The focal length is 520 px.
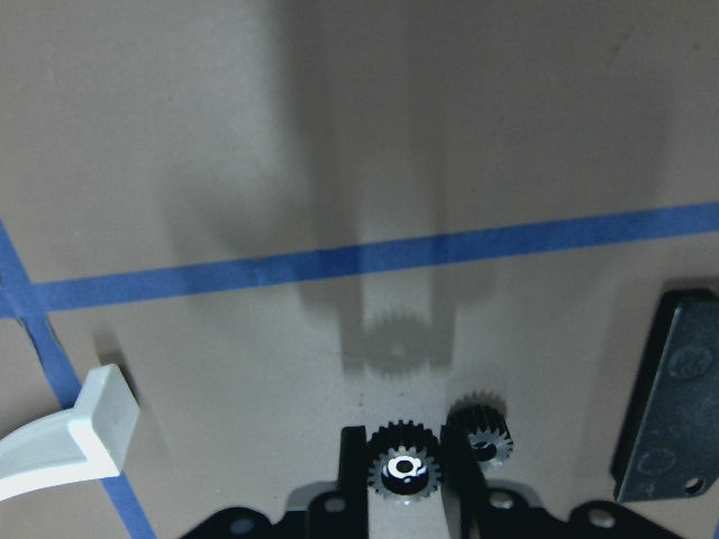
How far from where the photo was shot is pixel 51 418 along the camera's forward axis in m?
0.172

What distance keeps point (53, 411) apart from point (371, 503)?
120 mm

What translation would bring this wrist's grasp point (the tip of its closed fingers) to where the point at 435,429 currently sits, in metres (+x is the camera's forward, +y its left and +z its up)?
(0.027, -0.014, 0.001)

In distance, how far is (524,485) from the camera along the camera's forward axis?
0.668 feet

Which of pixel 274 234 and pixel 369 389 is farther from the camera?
pixel 369 389

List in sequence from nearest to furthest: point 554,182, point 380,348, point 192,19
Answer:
point 192,19 → point 554,182 → point 380,348

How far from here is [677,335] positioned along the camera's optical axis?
16.0 centimetres

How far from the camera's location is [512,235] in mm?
151

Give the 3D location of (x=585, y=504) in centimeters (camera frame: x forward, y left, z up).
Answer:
(11.0, -4.7, -4.9)

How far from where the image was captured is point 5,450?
16.9 cm

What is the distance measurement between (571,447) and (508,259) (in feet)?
0.284

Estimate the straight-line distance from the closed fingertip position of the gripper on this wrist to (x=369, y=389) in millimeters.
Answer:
26

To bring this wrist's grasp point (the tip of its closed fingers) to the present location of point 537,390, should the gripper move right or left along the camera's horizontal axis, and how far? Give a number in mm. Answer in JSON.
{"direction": "right", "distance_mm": 48}

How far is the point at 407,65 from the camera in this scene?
128mm

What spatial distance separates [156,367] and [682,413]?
0.175m

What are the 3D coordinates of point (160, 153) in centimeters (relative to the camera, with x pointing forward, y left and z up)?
(13.6, 5.3, 3.1)

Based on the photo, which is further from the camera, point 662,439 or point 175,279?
point 662,439

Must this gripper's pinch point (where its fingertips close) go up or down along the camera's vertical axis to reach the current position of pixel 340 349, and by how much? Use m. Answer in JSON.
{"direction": "up", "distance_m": 0.032}

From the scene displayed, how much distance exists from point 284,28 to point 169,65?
0.030 meters

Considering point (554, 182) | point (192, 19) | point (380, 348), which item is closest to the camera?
point (192, 19)

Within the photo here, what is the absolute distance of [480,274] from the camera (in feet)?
0.516

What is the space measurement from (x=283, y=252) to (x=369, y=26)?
6.4 centimetres

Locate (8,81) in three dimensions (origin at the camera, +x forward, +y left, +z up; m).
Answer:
(0.126, 0.086, 0.046)

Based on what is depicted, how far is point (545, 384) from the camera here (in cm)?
17.9

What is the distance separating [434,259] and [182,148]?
0.076 metres

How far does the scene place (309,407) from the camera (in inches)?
7.07

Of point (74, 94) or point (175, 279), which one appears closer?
point (74, 94)
